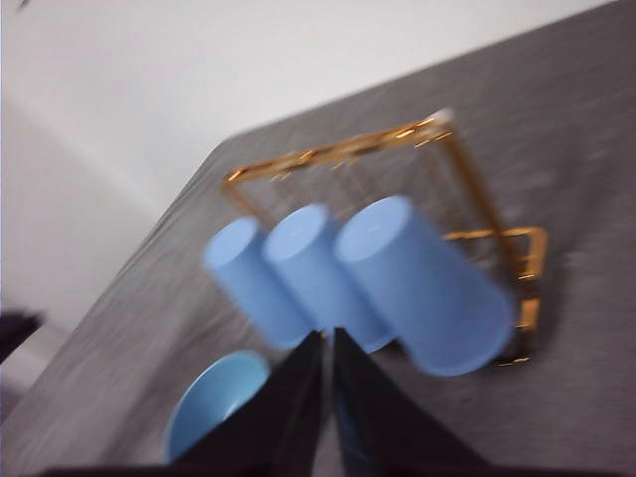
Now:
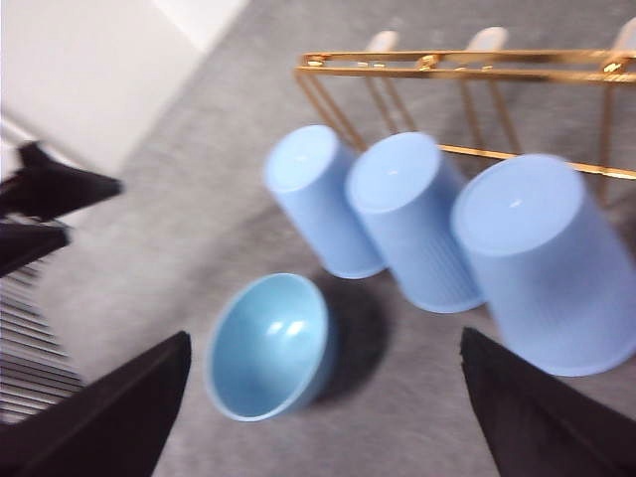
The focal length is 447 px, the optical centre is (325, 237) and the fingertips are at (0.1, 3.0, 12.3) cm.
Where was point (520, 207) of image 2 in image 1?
[377, 229]
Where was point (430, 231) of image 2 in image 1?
[331, 268]
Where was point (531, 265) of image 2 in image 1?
[386, 260]
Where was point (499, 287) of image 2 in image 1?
[376, 289]
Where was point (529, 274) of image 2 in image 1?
[387, 268]
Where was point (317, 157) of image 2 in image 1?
[244, 236]
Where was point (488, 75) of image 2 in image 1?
[344, 154]
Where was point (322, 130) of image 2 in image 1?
[247, 219]
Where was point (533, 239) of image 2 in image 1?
[384, 242]
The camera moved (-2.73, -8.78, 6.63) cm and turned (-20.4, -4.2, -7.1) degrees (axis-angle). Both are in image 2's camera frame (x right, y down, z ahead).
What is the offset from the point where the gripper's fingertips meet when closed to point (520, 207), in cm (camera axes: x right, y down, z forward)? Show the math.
In image 1: (377, 229)
Lens distortion: small
With the camera's turn undone = (377, 229) rotated by (20.4, 4.2, 7.1) degrees = (427, 70)
Shift in y = 70 − 207 = -137 px
Pixels from centre = 70 − 237 = -167 px
Depth = (focal length × move down − pixels from centre × move ahead) ÷ shift = (447 × (-8.78) − (-167) × 6.63) ÷ (-137) = (-3924.66 − (-1107.21)) ÷ (-137) = -2817.45 ÷ (-137) = 20.6 cm
Right of the camera = (x − centre x) × depth ÷ focal length = (520 − 325) × 20.6 ÷ 447 = 9.0 cm
Down from the camera = (y − centre y) × depth ÷ focal length = (207 − 237) × 20.6 ÷ 447 = -1.4 cm
From the fingertips = (right, down, depth) − fingertips = (9.0, -1.4, 20.6) − (0.1, 3.0, 12.3) = (8.9, -4.4, 8.3) cm
Between the fingers? no
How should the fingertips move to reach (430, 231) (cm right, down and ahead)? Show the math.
In image 1: (331, 268)
Lens distortion: small
With the camera's turn undone = (331, 268) rotated by (20.4, 4.2, 7.1) degrees = (371, 108)
Shift in y = 108 − 231 = -123 px
Pixels from centre = 108 − 237 = -129 px
Depth = (focal length × move down − pixels from centre × move ahead) ÷ shift = (447 × (-8.78) − (-129) × 6.63) ÷ (-123) = (-3924.66 − (-855.27)) ÷ (-123) = -3069.39 ÷ (-123) = 25.0 cm
Right of the camera = (x − centre x) × depth ÷ focal length = (430 − 325) × 25.0 ÷ 447 = 5.9 cm
Down from the camera = (y − centre y) × depth ÷ focal length = (231 − 237) × 25.0 ÷ 447 = -0.3 cm
From the fingertips = (right, down, depth) − fingertips = (5.9, -0.3, 25.0) − (0.1, 3.0, 12.3) = (5.8, -3.3, 12.7) cm
Between the fingers? no
